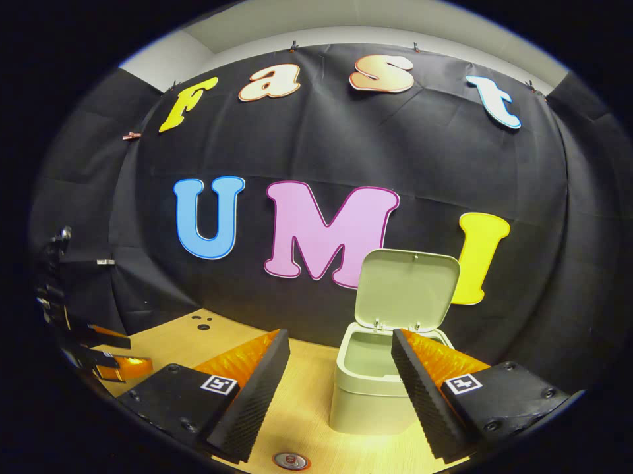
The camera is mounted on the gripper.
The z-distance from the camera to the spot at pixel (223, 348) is 57.8 cm.
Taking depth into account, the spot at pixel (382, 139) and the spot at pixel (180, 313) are 111.5 cm apart.
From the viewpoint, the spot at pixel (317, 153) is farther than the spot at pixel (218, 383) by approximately 46.0 cm.
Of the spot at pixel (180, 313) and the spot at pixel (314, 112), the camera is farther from the spot at pixel (180, 313).
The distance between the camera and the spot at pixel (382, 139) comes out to 47.6 cm.
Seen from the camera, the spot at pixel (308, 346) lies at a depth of 66.3 cm.
